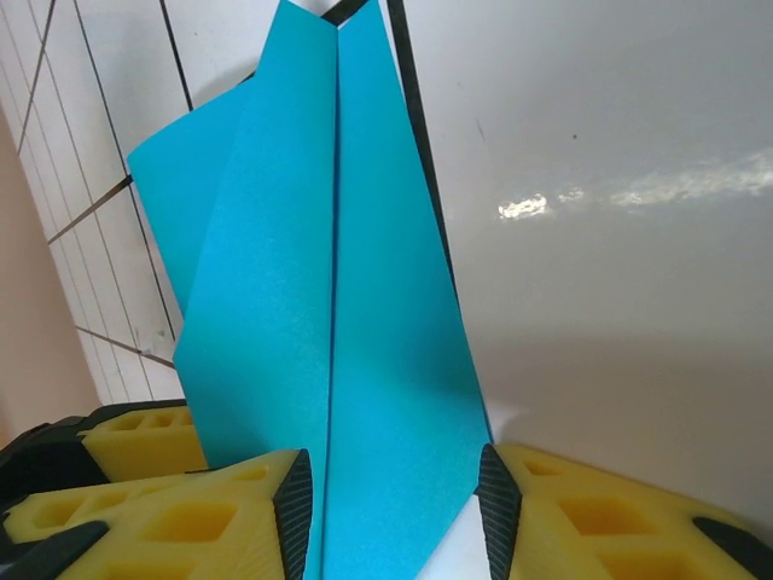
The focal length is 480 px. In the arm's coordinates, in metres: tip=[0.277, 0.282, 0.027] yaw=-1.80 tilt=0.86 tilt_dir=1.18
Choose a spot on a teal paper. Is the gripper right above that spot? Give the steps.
Teal paper: at (408, 428)
Going straight down, the gripper lands at: (444, 442)
Error right in the image ≈ -0.009 m
Error up in the image ≈ 0.000 m
Image right, in the arm's axes = (cos(yaw), sin(yaw)) = (cos(-1.80), sin(-1.80)) = (-0.227, -0.974)
Image up, in the arm's axes = (-sin(yaw), cos(yaw)) = (0.974, -0.227)
Move = error right × image right + error up × image up = -0.009 × (-0.227, -0.974) + 0.000 × (0.974, -0.227) = (0.002, 0.009) m
New position = tip + move = (0.277, 0.282) + (0.002, 0.009) = (0.279, 0.291) m
Length of the move = √(0.002² + 0.009²) = 0.009 m
Lined up (within 0.02 m)? 0.009 < 0.02, so yes
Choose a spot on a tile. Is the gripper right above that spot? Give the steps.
Tile: at (127, 35)
Going straight down, the gripper lands at: (444, 442)
Error right in the image ≈ -0.162 m
Error up in the image ≈ 0.100 m
Image right, in the arm's axes = (cos(yaw), sin(yaw)) = (cos(-1.80), sin(-1.80)) = (-0.227, -0.974)
Image up, in the arm's axes = (-sin(yaw), cos(yaw)) = (0.974, -0.227)
Move = error right × image right + error up × image up = -0.162 × (-0.227, -0.974) + 0.100 × (0.974, -0.227) = (0.134, 0.135) m
New position = tip + move = (0.277, 0.282) + (0.134, 0.135) = (0.411, 0.417) m
Length of the move = √(0.134² + 0.135²) = 0.190 m
Lined up (within 0.02 m)? 0.190 ≥ 0.02, so no
